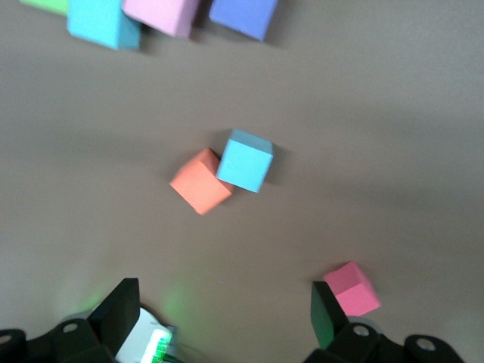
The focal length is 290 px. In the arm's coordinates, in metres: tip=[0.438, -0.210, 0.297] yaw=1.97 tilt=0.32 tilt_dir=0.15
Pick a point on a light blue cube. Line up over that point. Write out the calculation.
Light blue cube: at (246, 160)
Where the gripper would land: (250, 160)
Error right in the image ≈ -0.006 m
Error up in the image ≈ -0.001 m
Image right, in the arm's axes = (cos(yaw), sin(yaw)) = (cos(1.97), sin(1.97)) = (-0.389, 0.921)
Image up, in the arm's axes = (-sin(yaw), cos(yaw)) = (-0.921, -0.389)
Move = error right · image right + error up · image up = -0.006 · (-0.389, 0.921) + (-0.001) · (-0.921, -0.389) = (0.003, -0.005) m
Goal = tip + move = (0.438, -0.210) + (0.003, -0.005) = (0.441, -0.215) m
Length of the move = √(0.003² + (-0.005)²) = 0.006 m
Lined up before moving (within 0.02 m)? 0.006 < 0.02, so yes
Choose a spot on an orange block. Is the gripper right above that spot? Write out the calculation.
Orange block: at (195, 181)
Where the gripper would land: (250, 160)
Error right in the image ≈ -0.076 m
Error up in the image ≈ -0.032 m
Image right, in the arm's axes = (cos(yaw), sin(yaw)) = (cos(1.97), sin(1.97)) = (-0.389, 0.921)
Image up, in the arm's axes = (-sin(yaw), cos(yaw)) = (-0.921, -0.389)
Move = error right · image right + error up · image up = -0.076 · (-0.389, 0.921) + (-0.032) · (-0.921, -0.389) = (0.059, -0.058) m
Goal = tip + move = (0.438, -0.210) + (0.059, -0.058) = (0.497, -0.268) m
Length of the move = √(0.059² + (-0.058)²) = 0.083 m
Lined up (within 0.02 m)? 0.083 ≥ 0.02, so no
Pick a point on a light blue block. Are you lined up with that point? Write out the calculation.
Light blue block: at (100, 22)
Where the gripper would land: (250, 160)
Error right in the image ≈ -0.170 m
Error up in the image ≈ 0.167 m
Image right, in the arm's axes = (cos(yaw), sin(yaw)) = (cos(1.97), sin(1.97)) = (-0.389, 0.921)
Image up, in the arm's axes = (-sin(yaw), cos(yaw)) = (-0.921, -0.389)
Move = error right · image right + error up · image up = -0.170 · (-0.389, 0.921) + 0.167 · (-0.921, -0.389) = (-0.088, -0.222) m
Goal = tip + move = (0.438, -0.210) + (-0.088, -0.222) = (0.350, -0.432) m
Length of the move = √((-0.088)² + (-0.222)²) = 0.239 m
Lined up (within 0.02 m)? 0.239 ≥ 0.02, so no
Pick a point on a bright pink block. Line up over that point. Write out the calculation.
Bright pink block: at (352, 287)
Where the gripper would land: (250, 160)
Error right in the image ≈ 0.159 m
Error up in the image ≈ -0.214 m
Image right, in the arm's axes = (cos(yaw), sin(yaw)) = (cos(1.97), sin(1.97)) = (-0.389, 0.921)
Image up, in the arm's axes = (-sin(yaw), cos(yaw)) = (-0.921, -0.389)
Move = error right · image right + error up · image up = 0.159 · (-0.389, 0.921) + (-0.214) · (-0.921, -0.389) = (0.135, 0.230) m
Goal = tip + move = (0.438, -0.210) + (0.135, 0.230) = (0.573, 0.020) m
Length of the move = √(0.135² + 0.230²) = 0.267 m
Lined up before moving (within 0.02 m)? 0.267 ≥ 0.02, so no
